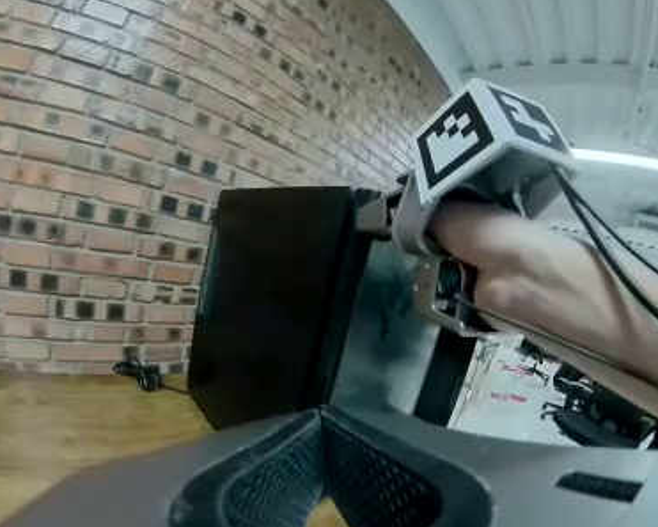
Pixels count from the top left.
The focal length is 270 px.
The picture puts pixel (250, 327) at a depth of 40.8cm.
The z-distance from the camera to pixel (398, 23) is 113.7cm.
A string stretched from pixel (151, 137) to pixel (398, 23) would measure 139.2cm.
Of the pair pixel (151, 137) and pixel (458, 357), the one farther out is pixel (458, 357).
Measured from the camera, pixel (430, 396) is 113.0cm away.
